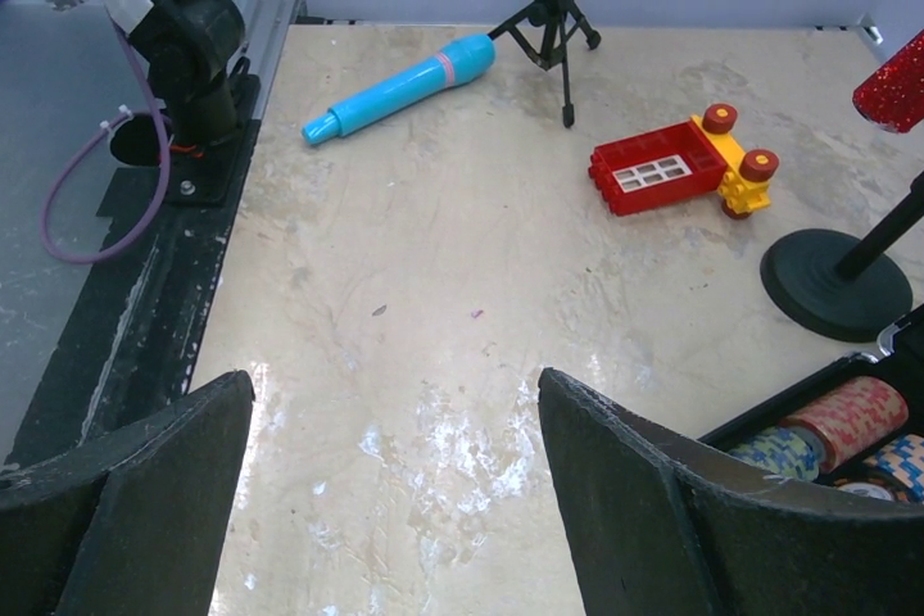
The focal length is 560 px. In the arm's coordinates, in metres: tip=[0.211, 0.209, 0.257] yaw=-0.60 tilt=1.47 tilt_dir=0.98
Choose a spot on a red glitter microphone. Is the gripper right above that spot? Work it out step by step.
Red glitter microphone: pixel (892, 96)
Going straight down, the gripper lands at: (397, 599)
Error right in the picture ≈ 0.289 m
Error up in the picture ≈ 0.228 m
Picture right, in the arm's axes = (cos(yaw), sin(yaw)) = (cos(-0.60), sin(-0.60)) = (0.825, -0.565)
Picture up, in the arm's axes = (-sin(yaw), cos(yaw)) = (0.565, 0.825)
Move = error right * picture right + error up * picture up = 0.289 * (0.825, -0.565) + 0.228 * (0.565, 0.825) = (0.367, 0.025) m
Target = tip + move = (0.211, 0.209) + (0.367, 0.025) = (0.578, 0.234) m
Distance to move = sqrt(0.367^2 + 0.025^2) = 0.368 m
Lined up (within 0.02 m)? 0.368 >= 0.02, so no
